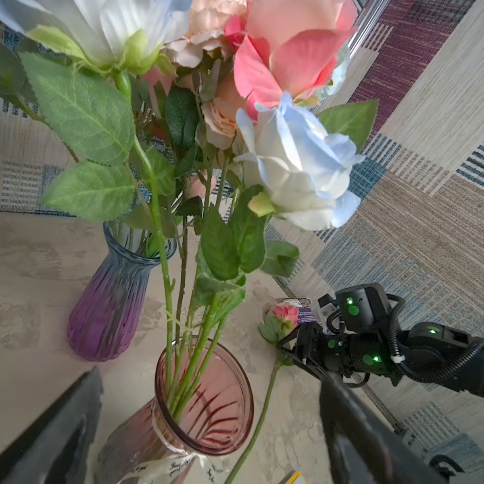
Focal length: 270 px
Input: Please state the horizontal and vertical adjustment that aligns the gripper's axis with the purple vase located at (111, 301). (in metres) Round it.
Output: left 0.14 m; down 0.16 m
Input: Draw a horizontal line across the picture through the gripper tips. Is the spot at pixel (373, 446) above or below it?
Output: below
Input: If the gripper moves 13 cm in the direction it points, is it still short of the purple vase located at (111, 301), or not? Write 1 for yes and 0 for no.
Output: 1
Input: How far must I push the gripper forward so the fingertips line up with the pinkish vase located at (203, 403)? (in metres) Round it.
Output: roughly 0.12 m
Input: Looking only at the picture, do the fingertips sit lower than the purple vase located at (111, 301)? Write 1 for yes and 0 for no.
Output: 1
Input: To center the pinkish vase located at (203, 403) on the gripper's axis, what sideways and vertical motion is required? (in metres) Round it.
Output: left 0.01 m; down 0.19 m
